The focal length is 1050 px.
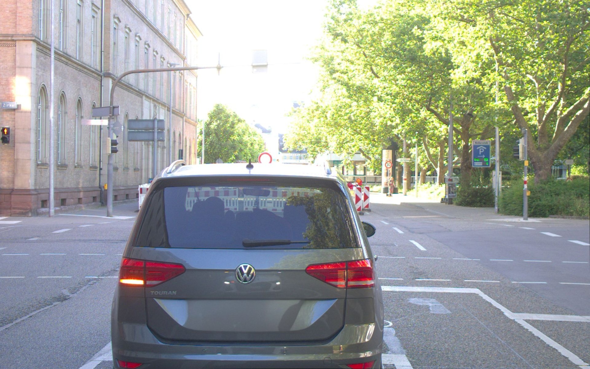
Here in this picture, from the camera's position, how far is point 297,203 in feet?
20.8

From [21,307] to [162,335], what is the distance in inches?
259

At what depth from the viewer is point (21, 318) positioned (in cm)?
1140

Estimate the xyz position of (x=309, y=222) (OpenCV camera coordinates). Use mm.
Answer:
(97, 241, 6150)

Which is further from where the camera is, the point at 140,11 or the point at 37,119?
the point at 140,11

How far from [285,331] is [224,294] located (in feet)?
1.35

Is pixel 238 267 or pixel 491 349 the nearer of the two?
pixel 238 267

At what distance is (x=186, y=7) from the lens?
7249cm

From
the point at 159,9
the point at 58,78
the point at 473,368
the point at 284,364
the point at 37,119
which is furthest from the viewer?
the point at 159,9

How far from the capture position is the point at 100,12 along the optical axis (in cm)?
4487

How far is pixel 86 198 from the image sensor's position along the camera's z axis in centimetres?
4242

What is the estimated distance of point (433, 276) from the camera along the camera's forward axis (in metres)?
16.3

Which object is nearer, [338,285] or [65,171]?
[338,285]

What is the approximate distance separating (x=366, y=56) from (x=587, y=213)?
25.6m

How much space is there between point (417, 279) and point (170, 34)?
166 ft

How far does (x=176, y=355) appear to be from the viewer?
6063 millimetres

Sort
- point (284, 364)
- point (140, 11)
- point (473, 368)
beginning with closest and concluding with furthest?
point (284, 364) → point (473, 368) → point (140, 11)

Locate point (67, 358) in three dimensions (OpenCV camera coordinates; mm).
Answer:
(-1902, 1488, 8893)

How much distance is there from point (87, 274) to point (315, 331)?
10.4 m

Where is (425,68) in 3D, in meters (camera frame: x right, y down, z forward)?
(7.29, -6.10, 57.77)

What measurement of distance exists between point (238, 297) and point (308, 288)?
0.41 metres

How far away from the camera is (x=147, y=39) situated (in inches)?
2222

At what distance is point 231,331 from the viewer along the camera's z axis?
6.08 m
